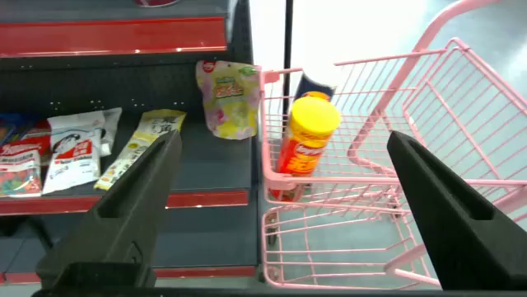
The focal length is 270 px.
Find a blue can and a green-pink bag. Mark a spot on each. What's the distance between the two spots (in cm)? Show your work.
Blue can: pixel (317, 82), depth: about 44.0 cm
Green-pink bag: pixel (224, 98), depth: about 69.6 cm
Gap across the image: about 18.8 cm
Depth gap = 69.6 - 44.0 = 25.6 cm
Straight-line distance = sqrt(gap across the image^2 + depth gap^2) = sqrt(18.8^2 + 25.6^2) = 31.8 cm
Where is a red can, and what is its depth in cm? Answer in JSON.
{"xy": [304, 148], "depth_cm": 38.6}
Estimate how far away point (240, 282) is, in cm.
97.2
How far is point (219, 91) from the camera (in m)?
0.691
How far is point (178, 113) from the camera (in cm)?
80.4
